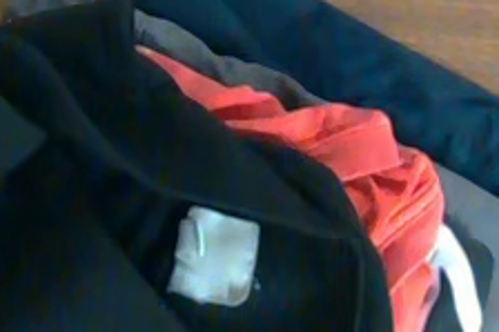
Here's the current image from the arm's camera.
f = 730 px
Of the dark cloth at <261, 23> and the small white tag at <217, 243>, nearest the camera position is the small white tag.
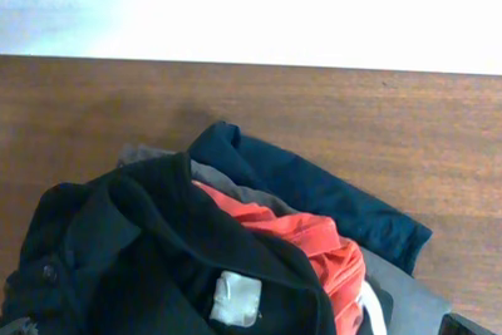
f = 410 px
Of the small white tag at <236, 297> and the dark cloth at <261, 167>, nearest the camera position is the small white tag.
